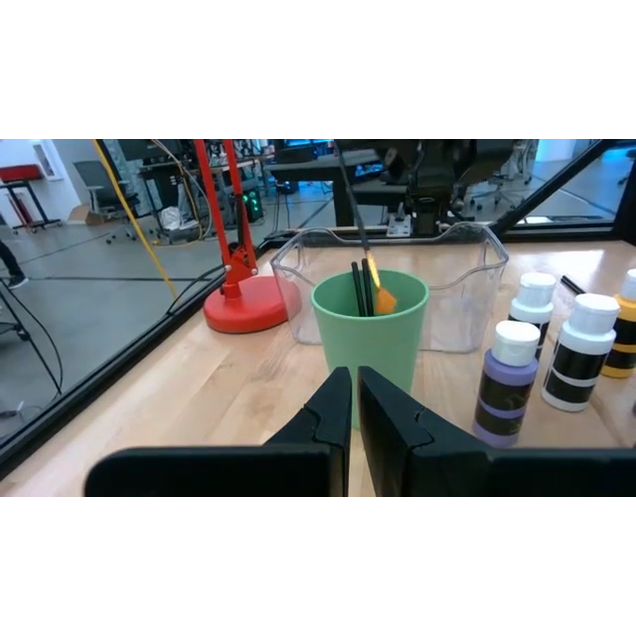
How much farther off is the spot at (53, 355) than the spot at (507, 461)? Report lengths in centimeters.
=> 211.3 centimeters
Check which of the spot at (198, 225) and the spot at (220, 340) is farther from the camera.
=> the spot at (198, 225)
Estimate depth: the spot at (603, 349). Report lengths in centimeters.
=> 24.1 centimeters
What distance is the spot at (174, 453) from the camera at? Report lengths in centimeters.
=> 3.5 centimeters
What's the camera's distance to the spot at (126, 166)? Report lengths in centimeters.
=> 413.9 centimeters
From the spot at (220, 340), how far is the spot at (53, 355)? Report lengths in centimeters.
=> 239.0 centimeters
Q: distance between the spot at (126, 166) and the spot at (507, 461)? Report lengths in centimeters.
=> 524.2 centimeters
